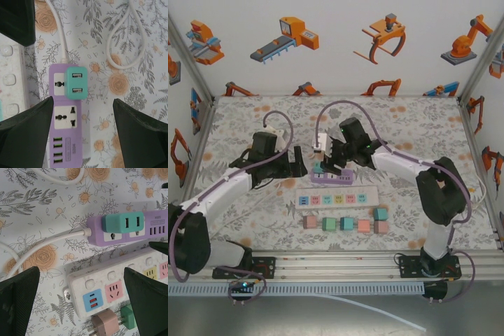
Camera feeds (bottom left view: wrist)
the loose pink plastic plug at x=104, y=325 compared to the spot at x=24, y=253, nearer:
The spot at x=24, y=253
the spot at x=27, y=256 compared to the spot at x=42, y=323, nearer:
The spot at x=27, y=256
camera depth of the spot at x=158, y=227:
0.26 m
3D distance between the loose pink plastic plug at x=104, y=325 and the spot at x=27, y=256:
0.19 m
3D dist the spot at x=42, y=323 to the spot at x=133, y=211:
0.27 m
